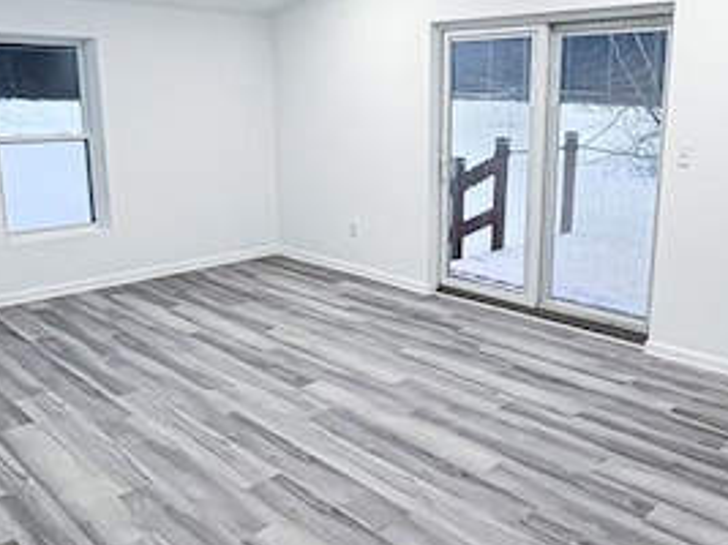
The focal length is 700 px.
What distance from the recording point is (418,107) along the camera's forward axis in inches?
192

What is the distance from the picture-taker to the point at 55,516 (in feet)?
8.47

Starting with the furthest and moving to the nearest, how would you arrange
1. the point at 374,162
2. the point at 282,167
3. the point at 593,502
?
the point at 282,167, the point at 374,162, the point at 593,502

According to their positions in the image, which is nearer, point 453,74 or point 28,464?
point 28,464

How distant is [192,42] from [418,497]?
434 centimetres

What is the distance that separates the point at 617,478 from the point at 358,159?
3405 mm

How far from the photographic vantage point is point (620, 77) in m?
3.99

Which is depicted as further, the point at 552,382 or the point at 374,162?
the point at 374,162

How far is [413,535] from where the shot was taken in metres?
2.38

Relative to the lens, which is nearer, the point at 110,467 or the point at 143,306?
the point at 110,467

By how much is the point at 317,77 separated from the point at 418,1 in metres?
1.24

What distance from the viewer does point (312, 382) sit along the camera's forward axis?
3615mm

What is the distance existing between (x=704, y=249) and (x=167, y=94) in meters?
4.11

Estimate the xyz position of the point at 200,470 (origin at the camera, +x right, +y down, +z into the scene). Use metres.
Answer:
(-0.62, 0.77, 2.85)

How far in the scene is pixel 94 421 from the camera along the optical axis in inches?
129

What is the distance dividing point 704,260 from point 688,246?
0.36 feet

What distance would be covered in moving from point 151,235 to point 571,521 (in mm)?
4265

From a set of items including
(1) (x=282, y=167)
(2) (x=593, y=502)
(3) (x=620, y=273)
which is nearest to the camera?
(2) (x=593, y=502)

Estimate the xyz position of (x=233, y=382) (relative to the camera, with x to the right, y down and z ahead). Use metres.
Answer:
(-0.64, 0.55, 3.64)

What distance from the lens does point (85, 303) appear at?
510 cm

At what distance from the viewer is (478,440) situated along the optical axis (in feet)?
9.81

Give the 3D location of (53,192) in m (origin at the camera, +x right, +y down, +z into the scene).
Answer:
(-2.30, -0.62, 5.40)

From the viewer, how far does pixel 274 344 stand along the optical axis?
4178mm
